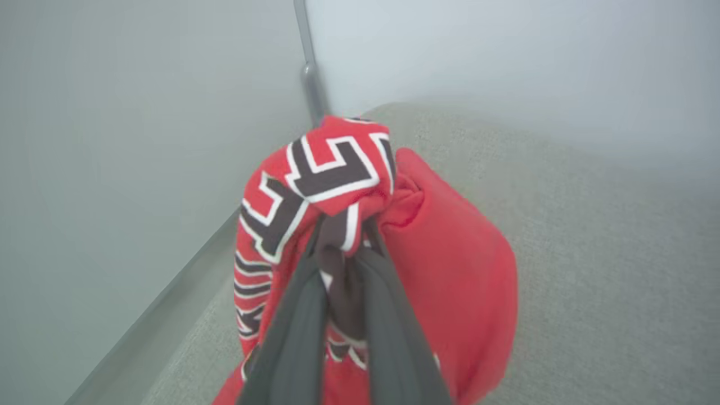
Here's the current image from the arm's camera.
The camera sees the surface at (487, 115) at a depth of 0.509 metres.
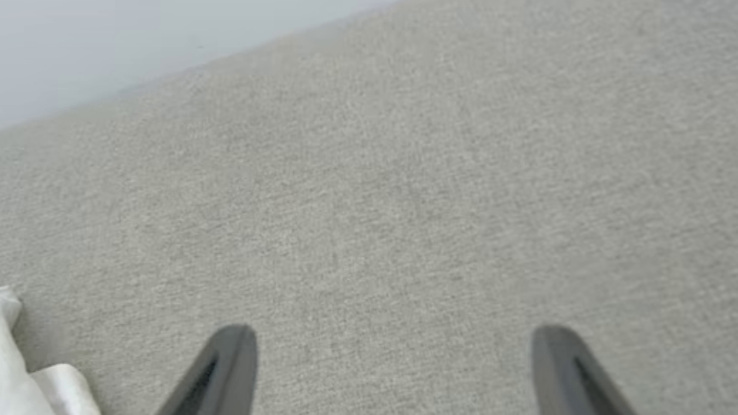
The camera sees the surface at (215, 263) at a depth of 0.295 metres.
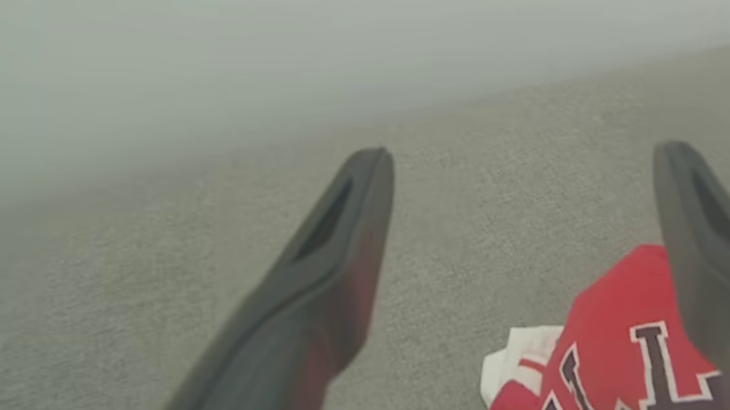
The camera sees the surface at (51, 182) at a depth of 0.634 metres.
